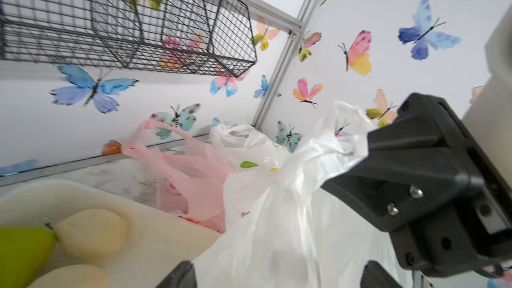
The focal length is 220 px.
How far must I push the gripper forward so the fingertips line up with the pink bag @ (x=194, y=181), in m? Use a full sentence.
The forward offset of the pink bag @ (x=194, y=181) from the gripper's fingertips along the approach axis is 0.237 m.
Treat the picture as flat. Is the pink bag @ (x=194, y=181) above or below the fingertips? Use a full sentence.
The pink bag @ (x=194, y=181) appears above the fingertips in the picture.
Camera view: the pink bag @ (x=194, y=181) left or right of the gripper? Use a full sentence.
To line up with the pink bag @ (x=194, y=181), the gripper must shift left.
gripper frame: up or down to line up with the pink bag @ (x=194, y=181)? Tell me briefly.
It's down in the gripper's frame.
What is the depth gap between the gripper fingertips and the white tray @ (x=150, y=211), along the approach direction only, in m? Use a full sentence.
Along where the gripper points, the separation between its tips and the white tray @ (x=150, y=211) is 0.225 m.
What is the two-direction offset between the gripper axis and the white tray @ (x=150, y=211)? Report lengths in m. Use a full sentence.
It's 0.216 m to the left and 0.175 m down in the gripper's frame.
